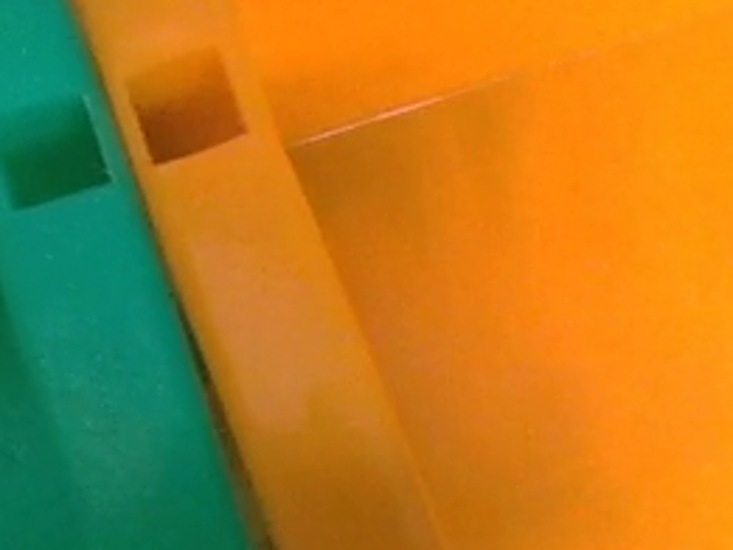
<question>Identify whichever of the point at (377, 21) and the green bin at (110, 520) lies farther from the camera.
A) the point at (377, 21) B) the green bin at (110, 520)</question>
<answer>A)</answer>
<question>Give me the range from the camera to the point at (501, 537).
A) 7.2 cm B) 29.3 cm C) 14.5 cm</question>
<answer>C)</answer>
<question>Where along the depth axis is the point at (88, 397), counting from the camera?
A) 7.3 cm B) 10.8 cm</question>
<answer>A)</answer>
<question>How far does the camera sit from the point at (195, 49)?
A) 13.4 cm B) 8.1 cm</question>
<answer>B)</answer>
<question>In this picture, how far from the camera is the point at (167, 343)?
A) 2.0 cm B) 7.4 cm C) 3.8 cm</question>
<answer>B)</answer>
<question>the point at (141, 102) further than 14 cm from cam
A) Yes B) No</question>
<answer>B)</answer>
